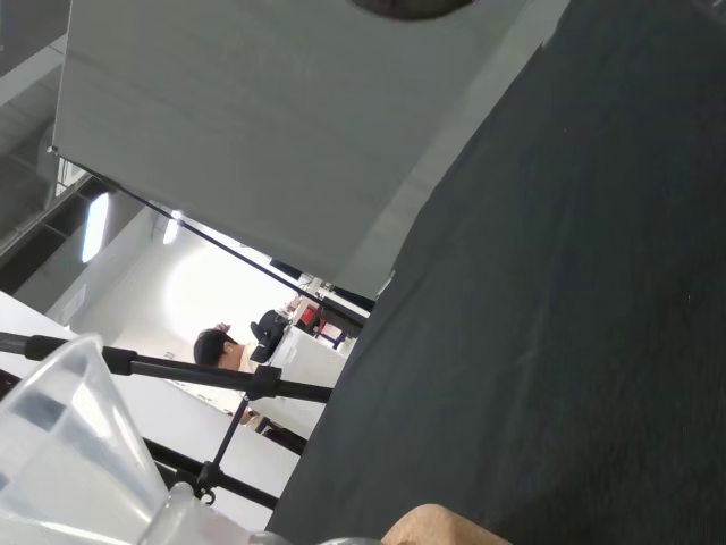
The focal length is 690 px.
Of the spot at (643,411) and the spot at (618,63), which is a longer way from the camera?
spot at (618,63)

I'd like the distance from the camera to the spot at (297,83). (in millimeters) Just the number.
1771

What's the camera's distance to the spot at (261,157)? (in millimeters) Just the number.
1995

